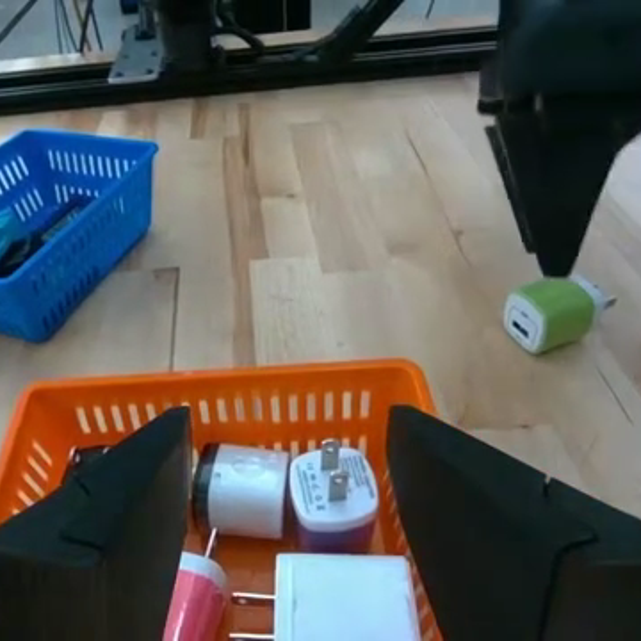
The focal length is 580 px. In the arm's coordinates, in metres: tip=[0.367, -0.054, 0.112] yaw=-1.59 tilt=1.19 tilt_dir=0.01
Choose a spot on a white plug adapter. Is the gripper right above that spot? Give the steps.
White plug adapter: pixel (346, 593)
Where the gripper would land: (300, 622)
Offset right in the image ~ 0.015 m
Offset up in the image ~ 0.008 m
Image right, in the arm's axes = (cos(yaw), sin(yaw)) = (cos(-1.59), sin(-1.59)) = (-0.019, -1.000)
Image up, in the arm's axes = (-sin(yaw), cos(yaw)) = (1.000, -0.019)
Move = offset right * image right + offset up * image up = 0.015 * (-0.019, -1.000) + 0.008 * (1.000, -0.019) = (0.008, -0.015) m
Target = tip + move = (0.367, -0.054) + (0.008, -0.015) = (0.375, -0.069) m
Length of the move = sqrt(0.008**2 + (-0.015)**2) = 0.017 m
Lined up (within 0.02 m)? 0.017 < 0.02, so yes
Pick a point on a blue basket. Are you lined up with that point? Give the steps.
Blue basket: pixel (48, 168)
Where the gripper would land: (300, 622)
Offset right in the image ~ -0.156 m
Offset up in the image ~ 0.312 m
Image right, in the arm's axes = (cos(yaw), sin(yaw)) = (cos(-1.59), sin(-1.59)) = (-0.019, -1.000)
Image up, in the arm's axes = (-sin(yaw), cos(yaw)) = (1.000, -0.019)
Move = offset right * image right + offset up * image up = -0.156 * (-0.019, -1.000) + 0.312 * (1.000, -0.019) = (0.315, 0.150) m
Target = tip + move = (0.367, -0.054) + (0.315, 0.150) = (0.682, 0.096) m
Length of the move = sqrt(0.315**2 + 0.150**2) = 0.349 m
Lined up (within 0.02 m)? 0.349 >= 0.02, so no
